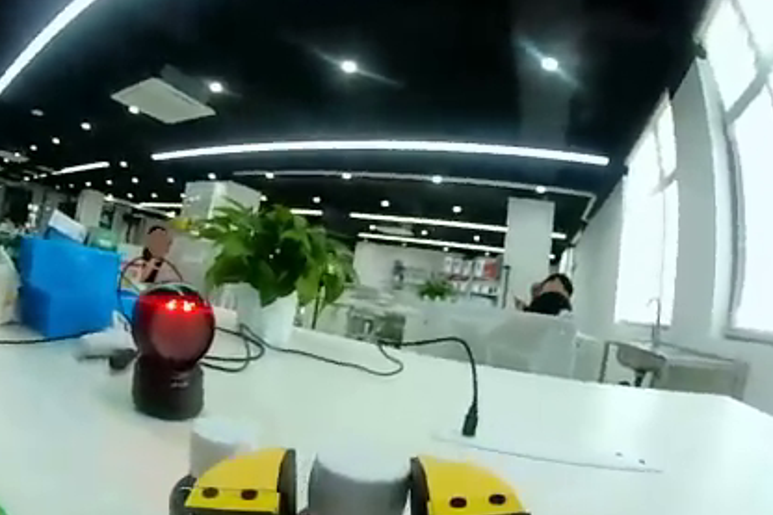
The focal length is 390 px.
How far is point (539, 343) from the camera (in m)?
1.038
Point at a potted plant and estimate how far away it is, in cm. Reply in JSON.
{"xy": [287, 259], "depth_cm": 80.3}
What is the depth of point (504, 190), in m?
5.230
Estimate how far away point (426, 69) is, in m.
3.015
